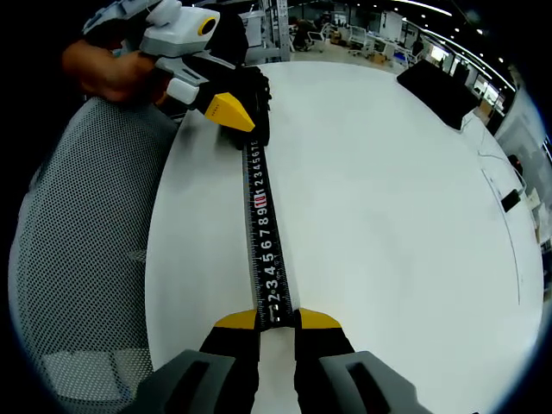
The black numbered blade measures 23 mm across.
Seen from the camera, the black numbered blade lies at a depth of 105 mm.
